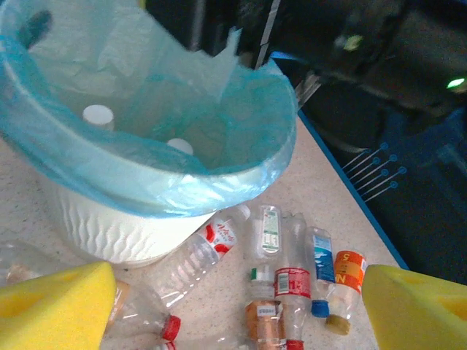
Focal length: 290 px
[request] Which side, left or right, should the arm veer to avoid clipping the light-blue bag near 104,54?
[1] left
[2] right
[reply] [2] right
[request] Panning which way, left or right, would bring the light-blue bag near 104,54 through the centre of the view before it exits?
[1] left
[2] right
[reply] [1] left
